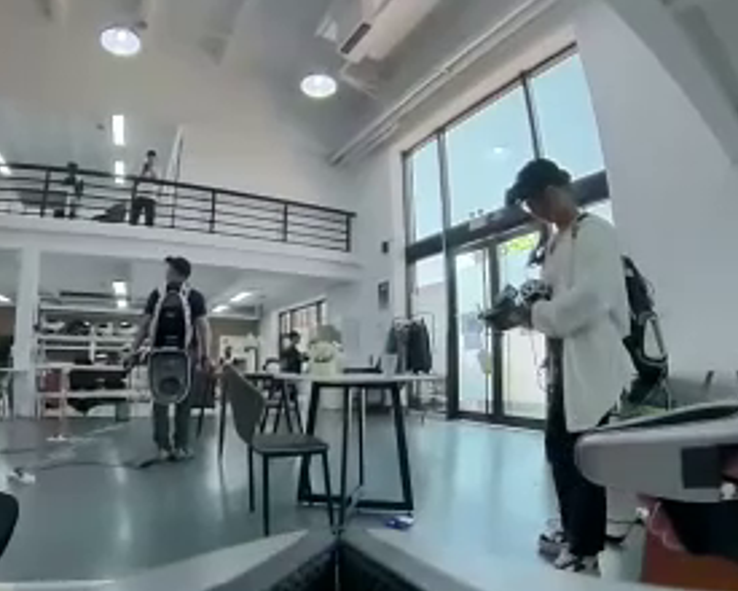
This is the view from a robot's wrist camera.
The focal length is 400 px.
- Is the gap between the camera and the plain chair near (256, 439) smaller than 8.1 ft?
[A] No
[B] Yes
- [B]
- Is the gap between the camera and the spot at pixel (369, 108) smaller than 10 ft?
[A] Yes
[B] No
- [B]
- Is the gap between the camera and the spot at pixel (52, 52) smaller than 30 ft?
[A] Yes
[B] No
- [A]
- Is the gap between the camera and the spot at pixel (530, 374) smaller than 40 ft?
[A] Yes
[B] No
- [A]
